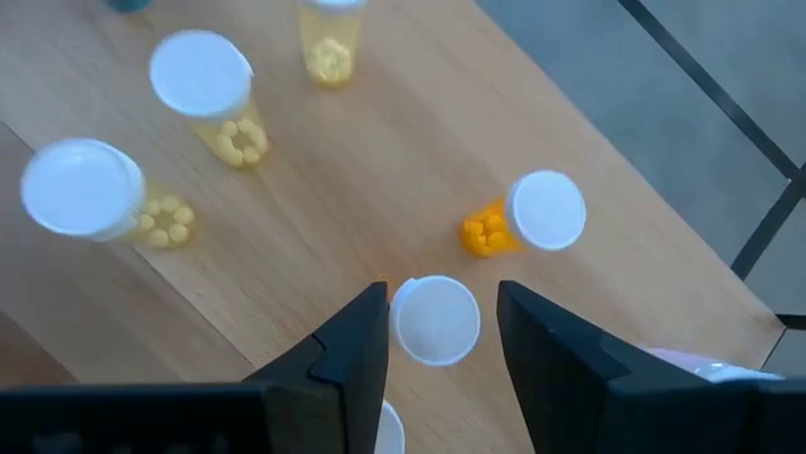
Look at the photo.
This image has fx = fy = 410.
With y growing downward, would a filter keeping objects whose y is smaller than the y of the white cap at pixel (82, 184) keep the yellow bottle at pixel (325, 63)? yes
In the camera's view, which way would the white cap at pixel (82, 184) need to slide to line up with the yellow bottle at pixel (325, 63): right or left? right
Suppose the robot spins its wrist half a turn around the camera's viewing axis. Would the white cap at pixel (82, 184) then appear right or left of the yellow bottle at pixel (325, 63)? right
